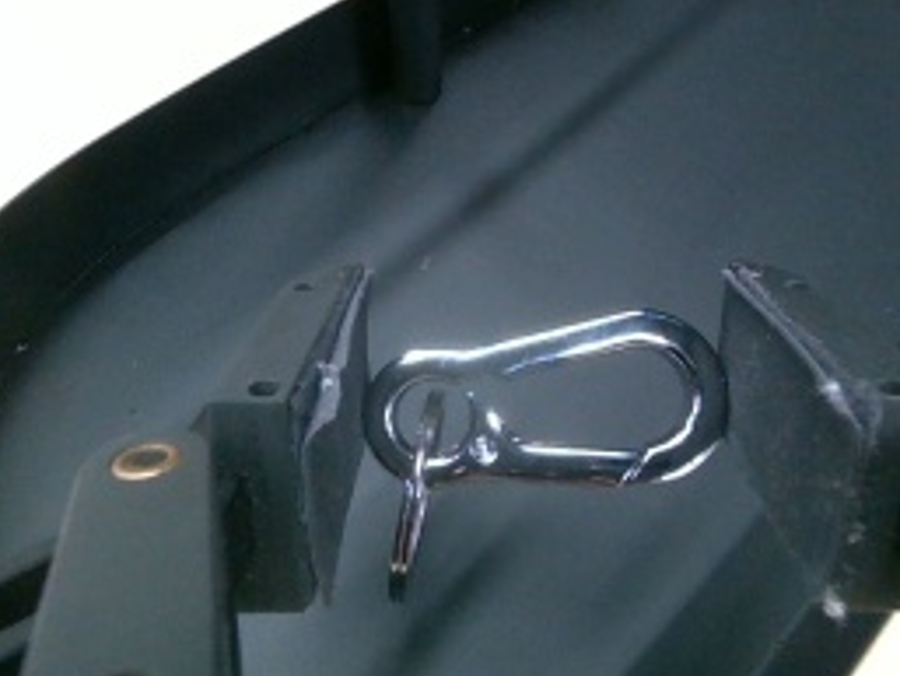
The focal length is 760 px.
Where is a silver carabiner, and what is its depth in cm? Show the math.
Pixel: (541, 460)
Edges: (401, 476), (710, 344)
Apparent span = √((710 - 401)² + (476 - 344)²) = 336 px
Actual span ≈ 4.3 cm
Distance from the camera = focal length × actual span / apparent span = 760 × 4.3 / 336 = 9.7 cm
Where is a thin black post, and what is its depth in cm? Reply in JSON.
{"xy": [425, 71], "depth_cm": 18.8}
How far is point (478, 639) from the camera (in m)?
0.131
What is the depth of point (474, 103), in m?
0.196
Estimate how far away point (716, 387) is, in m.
0.098
